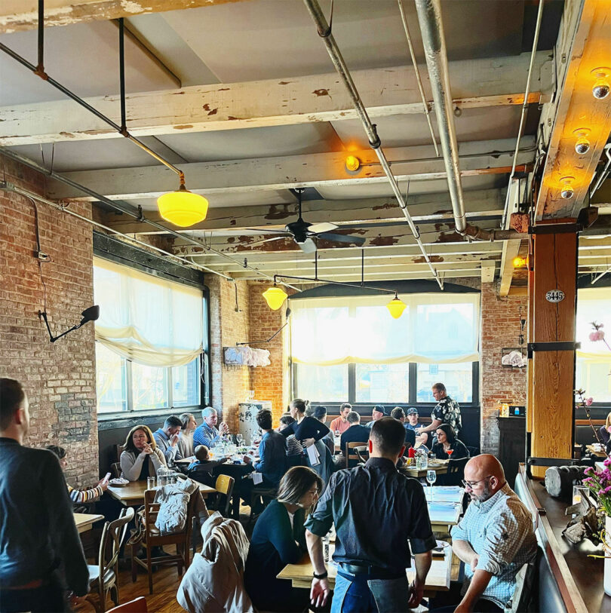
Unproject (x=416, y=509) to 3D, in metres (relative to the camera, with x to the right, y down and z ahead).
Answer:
(0.54, 0.98, 2.80)

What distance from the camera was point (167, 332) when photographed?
909cm

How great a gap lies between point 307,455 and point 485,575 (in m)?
4.32

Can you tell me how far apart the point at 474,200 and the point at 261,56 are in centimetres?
349

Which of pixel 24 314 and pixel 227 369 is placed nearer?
pixel 24 314

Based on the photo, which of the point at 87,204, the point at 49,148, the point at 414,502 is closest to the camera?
the point at 414,502

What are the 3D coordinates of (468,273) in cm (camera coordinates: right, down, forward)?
(314, -64, 1121)

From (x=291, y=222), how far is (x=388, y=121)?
100 inches

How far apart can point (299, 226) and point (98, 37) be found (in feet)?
9.20

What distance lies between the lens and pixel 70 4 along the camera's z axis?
2.62 meters

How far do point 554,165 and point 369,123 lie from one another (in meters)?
1.18

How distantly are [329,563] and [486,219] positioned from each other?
543 cm

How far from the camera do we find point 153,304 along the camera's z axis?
876 cm

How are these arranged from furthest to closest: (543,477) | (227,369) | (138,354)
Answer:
1. (227,369)
2. (138,354)
3. (543,477)

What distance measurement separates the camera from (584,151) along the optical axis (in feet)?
10.5

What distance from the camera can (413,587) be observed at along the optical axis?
296cm

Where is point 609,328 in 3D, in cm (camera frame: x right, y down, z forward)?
(591, 43, 1130)

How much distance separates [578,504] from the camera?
306 centimetres

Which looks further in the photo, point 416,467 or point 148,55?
point 416,467

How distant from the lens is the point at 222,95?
13.0 ft

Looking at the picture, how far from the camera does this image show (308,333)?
1277 cm

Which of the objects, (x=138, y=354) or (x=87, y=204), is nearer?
(x=87, y=204)

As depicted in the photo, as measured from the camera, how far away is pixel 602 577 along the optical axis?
2.41 m
